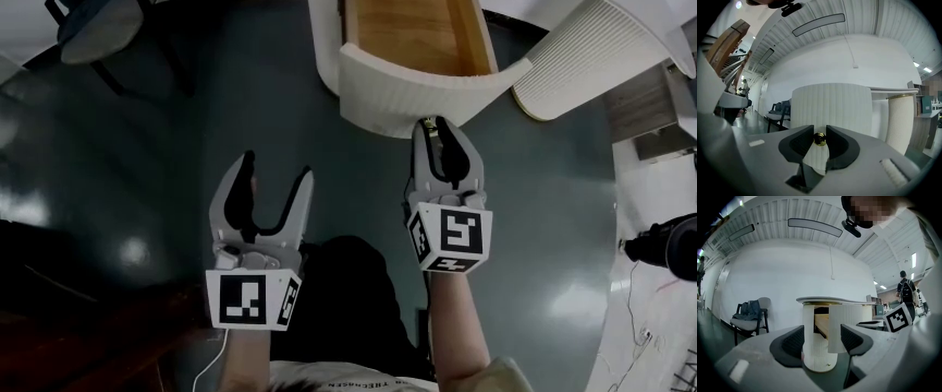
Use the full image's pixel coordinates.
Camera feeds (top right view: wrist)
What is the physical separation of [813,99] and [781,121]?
807 millimetres

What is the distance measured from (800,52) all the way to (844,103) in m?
1.973

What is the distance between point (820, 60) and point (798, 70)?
55.0 centimetres

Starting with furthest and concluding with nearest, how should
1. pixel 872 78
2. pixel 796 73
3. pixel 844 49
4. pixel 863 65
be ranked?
pixel 796 73 → pixel 844 49 → pixel 863 65 → pixel 872 78

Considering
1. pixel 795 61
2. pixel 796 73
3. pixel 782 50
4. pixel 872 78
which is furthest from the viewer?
pixel 782 50

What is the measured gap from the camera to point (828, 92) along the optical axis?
11.6cm

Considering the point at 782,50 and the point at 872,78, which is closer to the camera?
the point at 872,78

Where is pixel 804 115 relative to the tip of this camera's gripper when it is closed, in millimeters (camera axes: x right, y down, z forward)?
(-31, -12, 20)

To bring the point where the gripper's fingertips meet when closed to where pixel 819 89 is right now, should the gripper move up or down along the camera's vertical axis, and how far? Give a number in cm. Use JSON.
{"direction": "up", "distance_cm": 7.0}

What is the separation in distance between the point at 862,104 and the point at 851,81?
827 millimetres

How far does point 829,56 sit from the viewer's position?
1.025m

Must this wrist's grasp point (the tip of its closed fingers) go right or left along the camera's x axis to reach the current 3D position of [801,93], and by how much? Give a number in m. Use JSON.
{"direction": "left", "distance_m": 0.038}

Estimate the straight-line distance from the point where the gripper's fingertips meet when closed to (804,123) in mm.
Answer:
36

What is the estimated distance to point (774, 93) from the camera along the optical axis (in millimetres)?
1506

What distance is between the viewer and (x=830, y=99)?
0.114 m

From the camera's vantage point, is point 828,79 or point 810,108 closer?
point 810,108

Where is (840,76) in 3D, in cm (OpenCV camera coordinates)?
(31.4, -34.3, 87.9)

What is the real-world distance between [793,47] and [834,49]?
145.8 cm

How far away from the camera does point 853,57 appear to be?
0.844m

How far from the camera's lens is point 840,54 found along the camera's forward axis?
94.8 cm

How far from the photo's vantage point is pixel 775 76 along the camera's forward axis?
170.4 centimetres

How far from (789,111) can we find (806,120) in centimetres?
105.3

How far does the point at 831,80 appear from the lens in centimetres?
92.2

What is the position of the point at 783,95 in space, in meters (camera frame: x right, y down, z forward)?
(-0.933, -0.061, 1.308)

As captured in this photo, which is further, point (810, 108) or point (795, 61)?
point (795, 61)

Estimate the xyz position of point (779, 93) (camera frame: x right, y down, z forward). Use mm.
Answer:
(-1138, -110, 1395)

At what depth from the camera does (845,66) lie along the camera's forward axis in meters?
0.877
